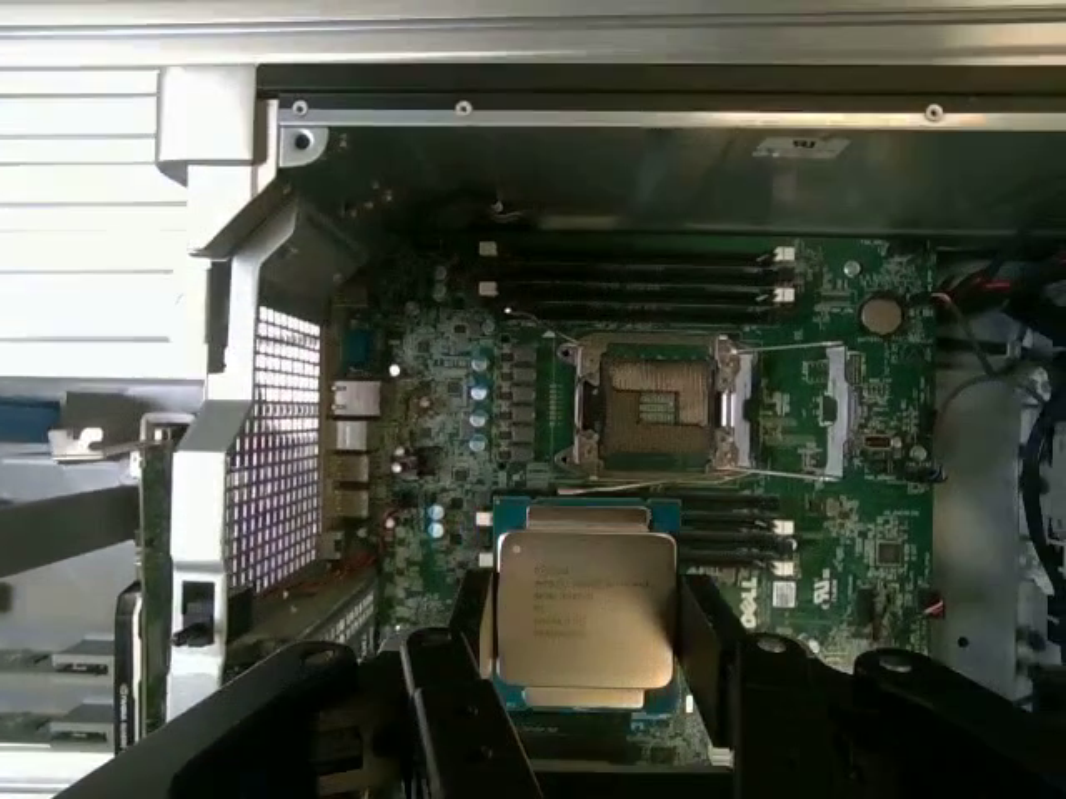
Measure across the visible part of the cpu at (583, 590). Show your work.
Physical size ~ 4.4 cm
Edges: (580, 709), (586, 501)
Apparent size = sqrt((586 - 580)**2 + (709 - 501)**2) = 208 px
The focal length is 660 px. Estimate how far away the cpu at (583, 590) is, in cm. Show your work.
Depth = focal length * physical size / apparent size = 660 * 4.4 / 208 = 14.0 cm
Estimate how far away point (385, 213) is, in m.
0.307
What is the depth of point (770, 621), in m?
0.340
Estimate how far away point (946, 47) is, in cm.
36.0
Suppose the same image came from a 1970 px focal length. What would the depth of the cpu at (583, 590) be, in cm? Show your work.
Depth = focal length * physical size / apparent size = 1970 * 4.4 / 208 = 41.7 cm
